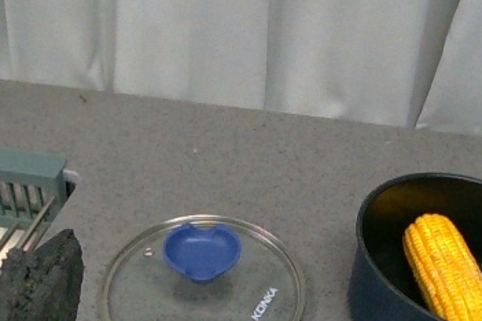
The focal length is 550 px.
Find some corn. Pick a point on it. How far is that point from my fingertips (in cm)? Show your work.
Where the fingertips would meet: at (310, 250), depth: about 10.2 cm
Corn: at (449, 277), depth: about 40.4 cm
Forward = object depth - fingertip depth = 40.4 - 10.2 = 30.2 cm
Right of the fingertips: about 13.4 cm
Down from the fingertips: about 7.6 cm
Straight-line distance = sqrt(forward^2 + right^2 + down^2) = sqrt(30.2^2 + 13.4^2 + 7.6^2) = 33.9 cm
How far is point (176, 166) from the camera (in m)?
0.608
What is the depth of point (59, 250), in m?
0.088
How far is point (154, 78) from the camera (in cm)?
72.2
